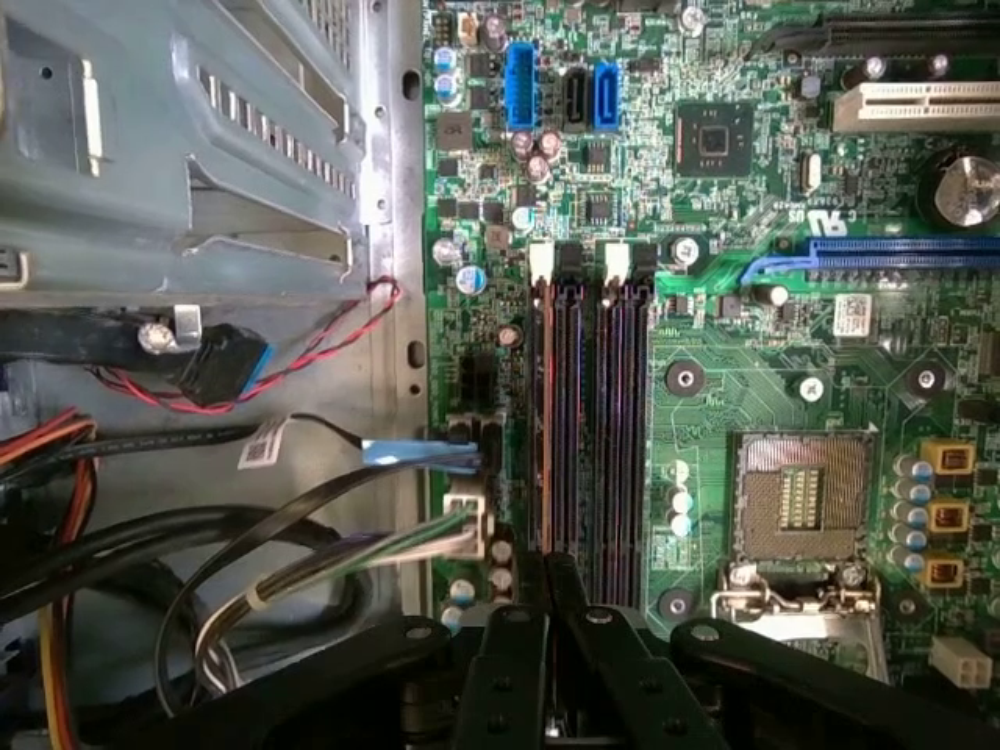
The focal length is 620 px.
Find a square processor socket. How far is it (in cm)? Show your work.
Position in the image: (800, 480)
Edges: (736, 496), (866, 496)
Apparent size = 866 − 736 = 130 px
Real size ≈ 4.1 cm
Distance = focal length × real size ÷ apparent size = 620 × 4.1 ÷ 130 = 19.6 cm
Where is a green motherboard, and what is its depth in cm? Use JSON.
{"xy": [713, 227], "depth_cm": 18.6}
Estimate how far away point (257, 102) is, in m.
0.111
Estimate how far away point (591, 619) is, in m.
0.117
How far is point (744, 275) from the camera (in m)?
0.183
